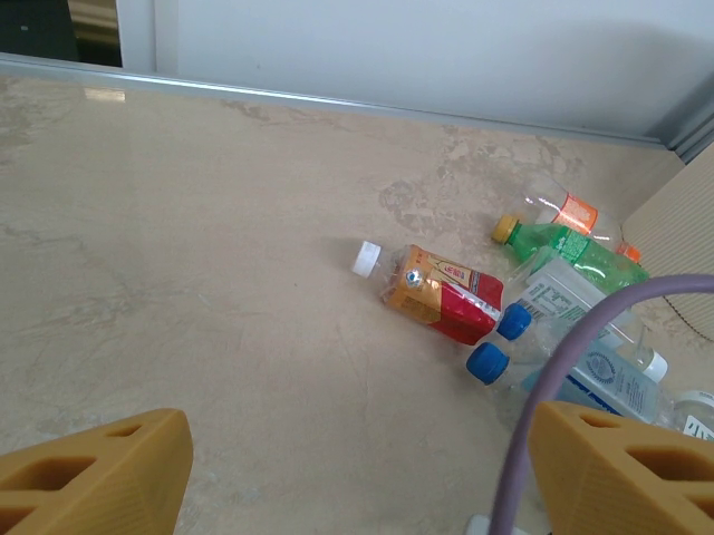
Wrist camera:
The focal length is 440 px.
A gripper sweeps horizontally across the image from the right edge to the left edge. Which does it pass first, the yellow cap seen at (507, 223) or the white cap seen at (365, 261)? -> the yellow cap
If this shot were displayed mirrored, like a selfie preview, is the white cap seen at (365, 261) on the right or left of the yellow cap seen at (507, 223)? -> right
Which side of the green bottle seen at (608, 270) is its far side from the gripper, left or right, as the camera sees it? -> right
